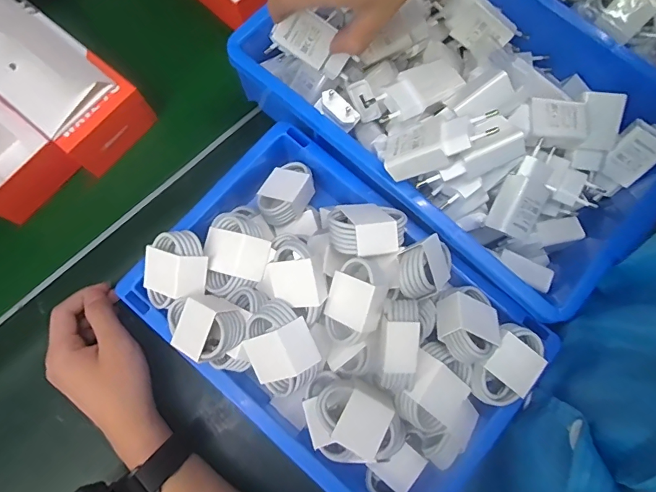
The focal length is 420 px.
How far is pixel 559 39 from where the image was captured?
0.393m

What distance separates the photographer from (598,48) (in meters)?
0.377

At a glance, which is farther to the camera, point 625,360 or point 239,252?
point 239,252

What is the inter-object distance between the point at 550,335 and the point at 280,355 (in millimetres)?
220

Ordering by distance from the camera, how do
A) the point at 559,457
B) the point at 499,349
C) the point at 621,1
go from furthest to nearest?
the point at 621,1 > the point at 499,349 > the point at 559,457

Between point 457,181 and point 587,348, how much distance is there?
16.2cm

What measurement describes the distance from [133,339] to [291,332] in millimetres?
157

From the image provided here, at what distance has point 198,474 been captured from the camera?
347mm

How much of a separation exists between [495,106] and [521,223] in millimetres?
97

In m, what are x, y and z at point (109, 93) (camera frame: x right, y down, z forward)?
(-0.213, -0.149, 0.409)

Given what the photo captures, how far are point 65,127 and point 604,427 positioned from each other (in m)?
0.489

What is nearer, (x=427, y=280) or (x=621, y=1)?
(x=427, y=280)

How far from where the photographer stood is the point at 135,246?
63.1 centimetres

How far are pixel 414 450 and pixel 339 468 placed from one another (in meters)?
0.067

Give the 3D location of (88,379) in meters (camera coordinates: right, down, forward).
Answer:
(-0.192, 0.108, 0.337)

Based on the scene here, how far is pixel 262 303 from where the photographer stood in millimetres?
331

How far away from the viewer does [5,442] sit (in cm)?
40.4

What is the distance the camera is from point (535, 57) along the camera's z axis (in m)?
0.411

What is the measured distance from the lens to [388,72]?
1.265 feet

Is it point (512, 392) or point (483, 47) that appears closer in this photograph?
point (512, 392)

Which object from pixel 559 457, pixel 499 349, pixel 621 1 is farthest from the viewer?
pixel 621 1

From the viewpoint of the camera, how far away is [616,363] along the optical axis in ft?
0.921

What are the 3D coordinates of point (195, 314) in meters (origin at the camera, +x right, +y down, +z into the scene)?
(-0.099, 0.051, 0.313)
